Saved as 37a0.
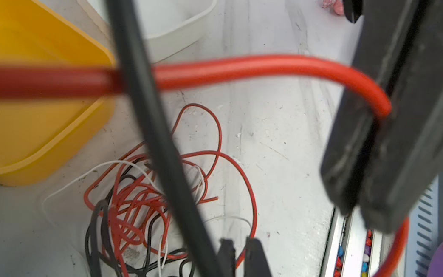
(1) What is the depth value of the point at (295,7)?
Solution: 0.517 meters.
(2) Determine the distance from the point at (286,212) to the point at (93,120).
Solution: 0.236 meters.
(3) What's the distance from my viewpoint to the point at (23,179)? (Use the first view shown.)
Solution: 0.298 meters.
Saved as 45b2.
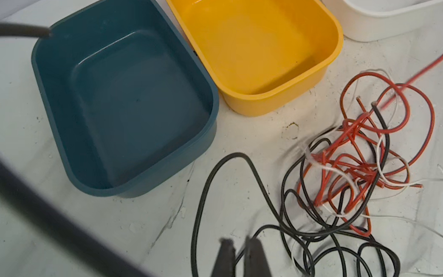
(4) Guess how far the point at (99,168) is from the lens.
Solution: 0.346 meters.
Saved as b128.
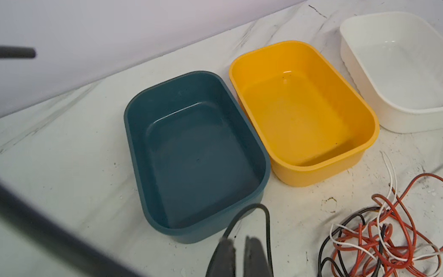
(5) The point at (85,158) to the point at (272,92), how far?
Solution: 0.336 meters.
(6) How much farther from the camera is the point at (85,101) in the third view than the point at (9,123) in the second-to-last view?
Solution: 0.181 meters.
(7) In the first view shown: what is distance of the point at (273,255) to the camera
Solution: 0.327 meters.
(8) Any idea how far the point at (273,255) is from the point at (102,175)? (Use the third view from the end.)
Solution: 0.201 meters.
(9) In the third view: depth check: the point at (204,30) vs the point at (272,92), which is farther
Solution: The point at (204,30).
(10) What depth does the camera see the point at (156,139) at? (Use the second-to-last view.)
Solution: 0.362 meters.
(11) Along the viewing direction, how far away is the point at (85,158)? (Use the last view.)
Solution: 0.502 meters.
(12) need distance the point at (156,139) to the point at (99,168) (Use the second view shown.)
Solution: 0.069 meters.
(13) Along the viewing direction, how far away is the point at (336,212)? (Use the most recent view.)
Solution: 0.388 meters.
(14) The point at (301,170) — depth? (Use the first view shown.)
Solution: 0.374 meters.
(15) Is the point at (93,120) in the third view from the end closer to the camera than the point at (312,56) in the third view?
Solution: Yes.
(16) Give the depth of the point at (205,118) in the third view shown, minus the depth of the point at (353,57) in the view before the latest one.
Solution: 0.138 meters.
